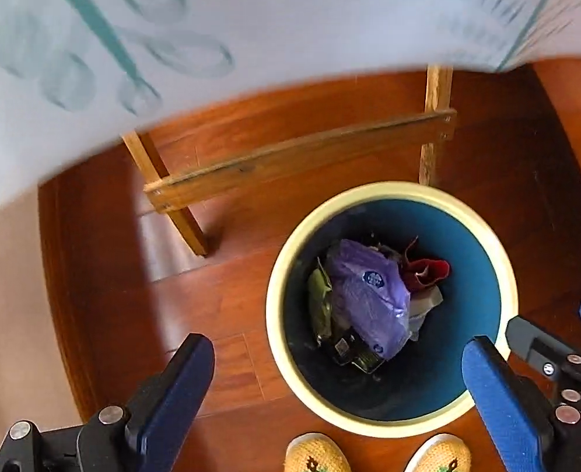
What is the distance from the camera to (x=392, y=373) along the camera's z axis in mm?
459

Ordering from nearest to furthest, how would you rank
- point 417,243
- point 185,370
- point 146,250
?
point 185,370 < point 417,243 < point 146,250

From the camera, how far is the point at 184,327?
58.3 centimetres

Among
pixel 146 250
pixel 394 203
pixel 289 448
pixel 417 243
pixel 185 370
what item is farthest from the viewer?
pixel 146 250

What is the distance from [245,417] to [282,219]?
0.34m

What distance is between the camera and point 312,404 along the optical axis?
0.31 m

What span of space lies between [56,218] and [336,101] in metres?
0.58

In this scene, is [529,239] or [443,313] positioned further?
[529,239]

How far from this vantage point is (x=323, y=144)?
0.41m

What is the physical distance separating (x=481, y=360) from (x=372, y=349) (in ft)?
1.21

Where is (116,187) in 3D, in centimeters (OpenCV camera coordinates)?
(-33.8, -9.3, 63.0)

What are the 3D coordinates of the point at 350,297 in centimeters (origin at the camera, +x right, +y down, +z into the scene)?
(7.4, 7.6, 43.5)

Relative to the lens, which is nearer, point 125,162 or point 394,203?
point 394,203

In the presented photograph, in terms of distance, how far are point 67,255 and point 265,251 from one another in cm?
38.7

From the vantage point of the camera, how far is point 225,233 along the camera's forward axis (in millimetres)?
601

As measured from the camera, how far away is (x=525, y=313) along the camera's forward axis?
1.698ft

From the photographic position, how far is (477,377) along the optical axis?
0.10 metres

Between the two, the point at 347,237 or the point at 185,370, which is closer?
the point at 185,370

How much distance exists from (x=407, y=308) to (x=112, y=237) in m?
0.53

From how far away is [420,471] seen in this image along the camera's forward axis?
458 mm

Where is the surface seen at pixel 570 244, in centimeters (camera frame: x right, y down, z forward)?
(52.7, 1.3, 53.0)

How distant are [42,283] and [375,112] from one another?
2.167 feet

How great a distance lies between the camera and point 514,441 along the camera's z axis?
0.216 ft
